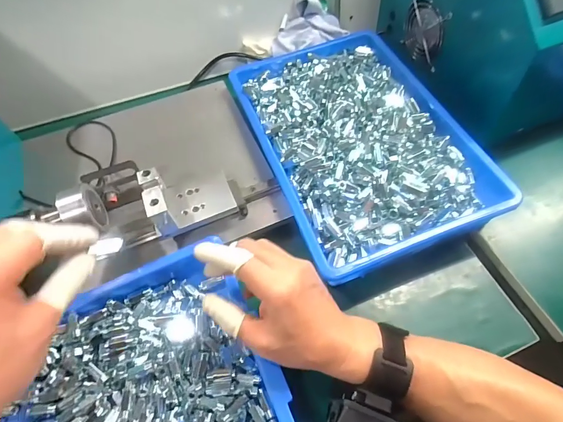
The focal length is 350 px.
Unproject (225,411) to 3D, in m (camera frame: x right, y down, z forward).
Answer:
(-0.051, 0.187, 0.332)

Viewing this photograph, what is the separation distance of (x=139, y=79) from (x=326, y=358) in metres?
0.535

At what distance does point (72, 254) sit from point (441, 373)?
30.7 centimetres

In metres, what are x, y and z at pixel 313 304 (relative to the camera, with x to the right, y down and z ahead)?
(0.028, 0.079, 0.297)

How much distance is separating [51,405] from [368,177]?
15.73 inches

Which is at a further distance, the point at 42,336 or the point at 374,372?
the point at 374,372

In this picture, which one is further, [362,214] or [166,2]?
[166,2]

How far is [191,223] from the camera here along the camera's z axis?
396 mm

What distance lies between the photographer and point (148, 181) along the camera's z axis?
39.1cm

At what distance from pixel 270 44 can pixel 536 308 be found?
0.539 m

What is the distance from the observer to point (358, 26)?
60.9 cm

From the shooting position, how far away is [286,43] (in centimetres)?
57.5

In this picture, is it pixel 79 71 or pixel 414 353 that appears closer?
pixel 414 353

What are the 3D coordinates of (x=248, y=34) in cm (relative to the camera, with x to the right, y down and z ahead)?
(-5.2, -28.9, 57.7)

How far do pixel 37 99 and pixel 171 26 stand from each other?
227 millimetres

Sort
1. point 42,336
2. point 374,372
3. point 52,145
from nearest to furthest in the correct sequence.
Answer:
point 42,336, point 374,372, point 52,145

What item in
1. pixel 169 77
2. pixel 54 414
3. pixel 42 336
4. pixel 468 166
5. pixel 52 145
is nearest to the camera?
pixel 42 336

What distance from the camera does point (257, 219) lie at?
434 millimetres

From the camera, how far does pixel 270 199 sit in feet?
1.457

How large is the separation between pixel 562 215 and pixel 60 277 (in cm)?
54.1

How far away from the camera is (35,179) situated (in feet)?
1.600

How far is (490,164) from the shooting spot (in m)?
0.402

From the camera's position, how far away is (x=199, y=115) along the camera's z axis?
0.537 m
